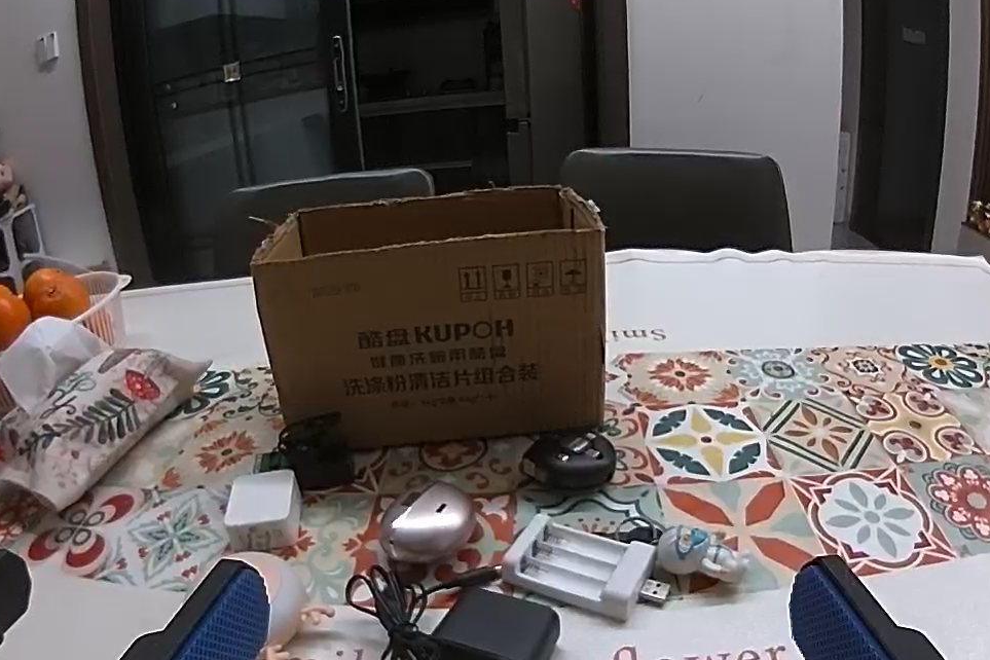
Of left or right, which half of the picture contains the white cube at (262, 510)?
Left
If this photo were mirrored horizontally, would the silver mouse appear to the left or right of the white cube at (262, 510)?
Left
